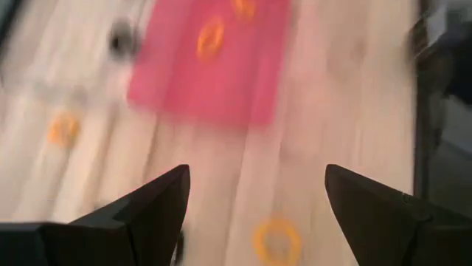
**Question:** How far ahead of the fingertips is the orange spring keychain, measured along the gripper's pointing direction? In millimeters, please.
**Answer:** 123 millimeters

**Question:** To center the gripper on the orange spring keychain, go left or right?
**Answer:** right

